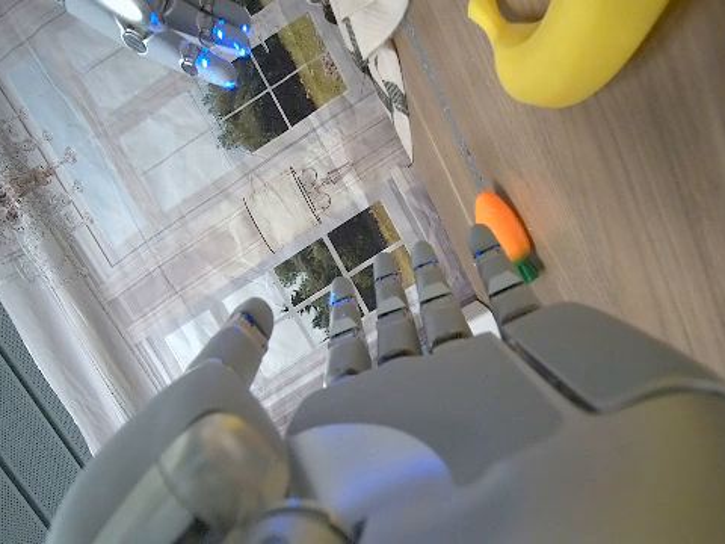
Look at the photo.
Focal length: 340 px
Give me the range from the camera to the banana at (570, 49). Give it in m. Depth: 0.135 meters.
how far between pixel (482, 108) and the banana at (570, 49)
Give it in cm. Close to 16.8 centimeters.
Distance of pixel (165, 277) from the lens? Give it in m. It's about 0.637 meters away.
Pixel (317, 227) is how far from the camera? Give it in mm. Its depth is about 641 millimeters.
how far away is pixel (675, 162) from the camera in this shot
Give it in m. I'd say 0.155 meters.
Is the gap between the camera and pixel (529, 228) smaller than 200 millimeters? no
